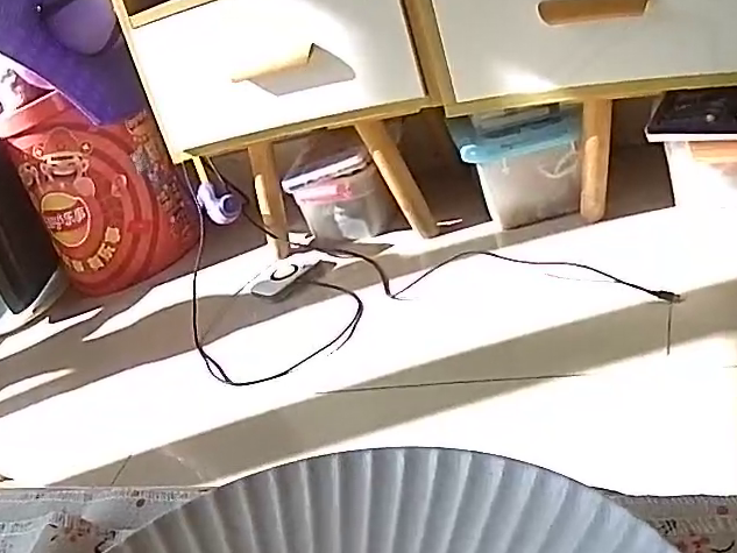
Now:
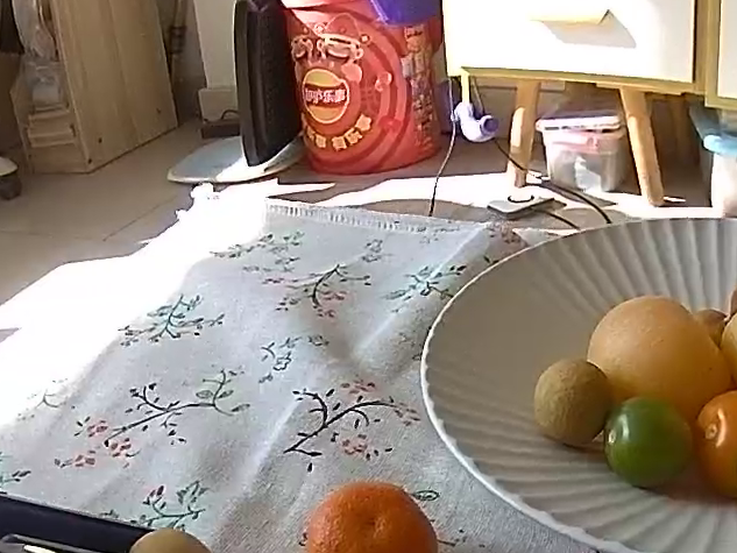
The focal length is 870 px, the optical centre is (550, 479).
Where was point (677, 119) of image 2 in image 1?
[435, 130]
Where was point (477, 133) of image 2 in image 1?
[221, 215]
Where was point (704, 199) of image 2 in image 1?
[483, 216]
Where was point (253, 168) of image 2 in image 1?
[20, 314]
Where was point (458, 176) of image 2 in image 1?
[218, 264]
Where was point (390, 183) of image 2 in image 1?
[154, 291]
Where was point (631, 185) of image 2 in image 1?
[399, 220]
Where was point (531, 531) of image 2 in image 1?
out of view
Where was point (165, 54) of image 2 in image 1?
out of view
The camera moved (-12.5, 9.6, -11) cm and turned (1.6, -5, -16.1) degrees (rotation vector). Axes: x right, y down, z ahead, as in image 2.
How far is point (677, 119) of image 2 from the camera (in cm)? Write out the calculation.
Same point in image 1: (435, 130)
Lens distortion: too large to triangulate
Estimated depth ≈ 118.9 cm
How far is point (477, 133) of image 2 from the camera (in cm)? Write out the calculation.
Same point in image 1: (221, 215)
Lens distortion: too large to triangulate
Estimated depth ≈ 119.6 cm
